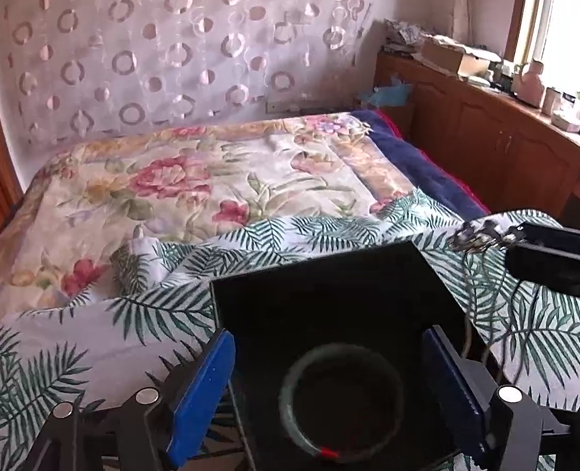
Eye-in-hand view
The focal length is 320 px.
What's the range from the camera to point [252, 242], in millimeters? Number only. 628
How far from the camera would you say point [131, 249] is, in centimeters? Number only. 56.0
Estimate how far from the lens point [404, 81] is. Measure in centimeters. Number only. 168.3
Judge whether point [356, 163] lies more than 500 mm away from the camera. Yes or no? Yes
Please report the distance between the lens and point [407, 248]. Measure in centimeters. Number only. 19.1
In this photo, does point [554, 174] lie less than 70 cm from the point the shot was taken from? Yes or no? No
